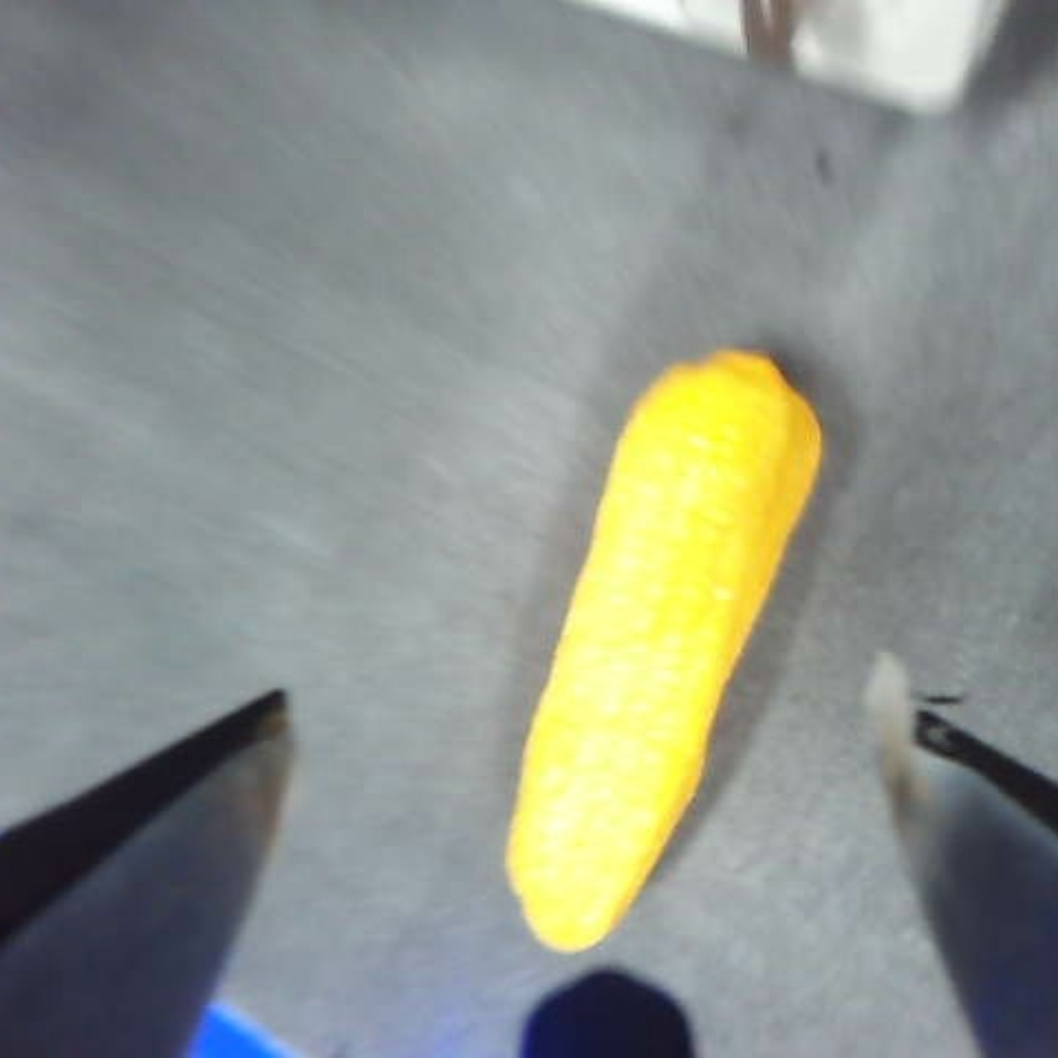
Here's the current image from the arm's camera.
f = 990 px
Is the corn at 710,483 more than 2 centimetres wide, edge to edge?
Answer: Yes
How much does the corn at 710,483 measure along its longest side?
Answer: My estimate is 13.3 centimetres.
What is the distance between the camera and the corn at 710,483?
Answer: I'd estimate 20.2 centimetres.
